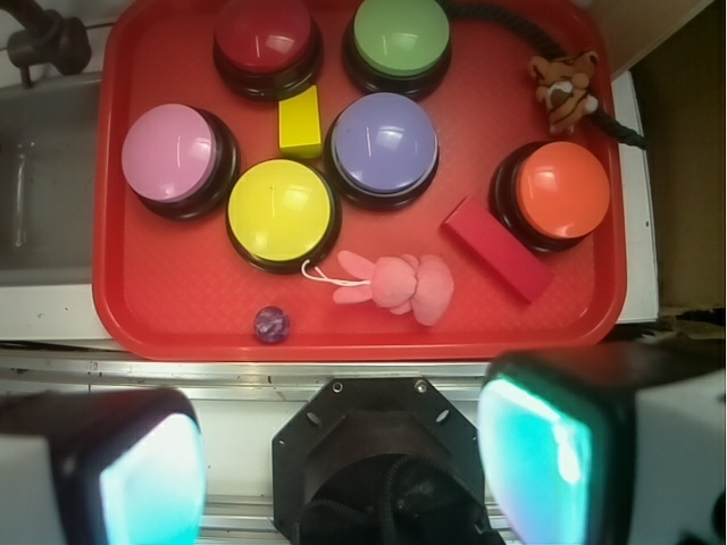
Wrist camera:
Which way would a fan aimed from the pink button seen at (172, 153) at the plush push the air, right or left as seen by the camera?
Answer: right
If a robot asked for the rightmost of the pink button seen at (172, 153) and the plush picked the pink button seen at (172, 153), did it make a mistake?
Answer: yes
With zero at the image's left edge, would a horizontal ruler reading at the yellow button seen at (281, 209) exceed one at the red block seen at (496, 249)?
Answer: no
